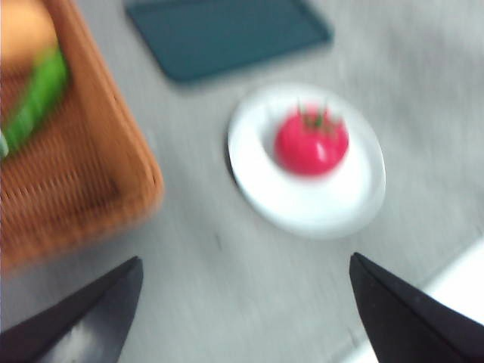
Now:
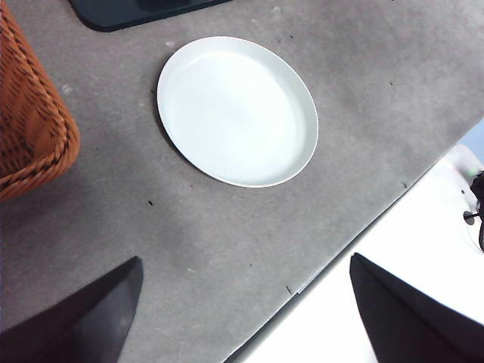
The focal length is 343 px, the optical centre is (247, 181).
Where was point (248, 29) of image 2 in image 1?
[313, 75]
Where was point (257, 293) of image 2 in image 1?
[319, 338]
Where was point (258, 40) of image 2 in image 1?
[322, 85]
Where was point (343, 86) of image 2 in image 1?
[410, 127]
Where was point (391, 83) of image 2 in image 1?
[463, 123]
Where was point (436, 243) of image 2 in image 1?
out of view
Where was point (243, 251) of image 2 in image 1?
[305, 293]
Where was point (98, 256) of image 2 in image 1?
[170, 289]
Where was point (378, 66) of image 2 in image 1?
[448, 106]
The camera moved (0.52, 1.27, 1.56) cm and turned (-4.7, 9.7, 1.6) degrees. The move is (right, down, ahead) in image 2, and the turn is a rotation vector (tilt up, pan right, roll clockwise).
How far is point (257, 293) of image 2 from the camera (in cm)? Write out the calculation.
Same point in image 1: (319, 338)
Lens distortion: small
Without the rotation = (319, 338) rotated by (4.7, -9.7, -1.6) degrees = (262, 301)
Disparity in y = 301 - 293 = 8 px, too small to triangulate
Depth by eye: about 33.0 cm
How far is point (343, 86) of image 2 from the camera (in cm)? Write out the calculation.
Same point in image 1: (410, 127)
Lens distortion: small
Without the rotation = (410, 127) rotated by (4.7, -9.7, -1.6) degrees = (344, 98)
Disparity in y = 98 - 86 = 12 px
Pixels from centre = 98 - 181 = -83 px
Depth = (focal length * move down - pixels from centre * move ahead) / disparity = (343 * 1.27 - (-83) * 1.56) / 12 = (435.61 - (-129.48)) / 12 = 565.09 / 12 = 47.1 cm
